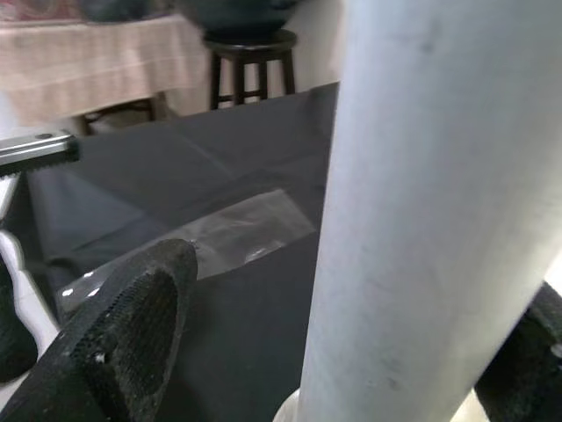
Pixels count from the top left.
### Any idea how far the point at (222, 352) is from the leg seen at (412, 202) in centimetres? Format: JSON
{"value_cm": 19.3}

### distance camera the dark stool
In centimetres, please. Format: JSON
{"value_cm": 82.7}

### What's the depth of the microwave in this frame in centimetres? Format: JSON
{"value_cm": null}

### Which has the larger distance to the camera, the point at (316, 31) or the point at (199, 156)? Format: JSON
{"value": "point at (316, 31)"}

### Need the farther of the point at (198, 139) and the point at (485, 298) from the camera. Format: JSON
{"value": "point at (198, 139)"}

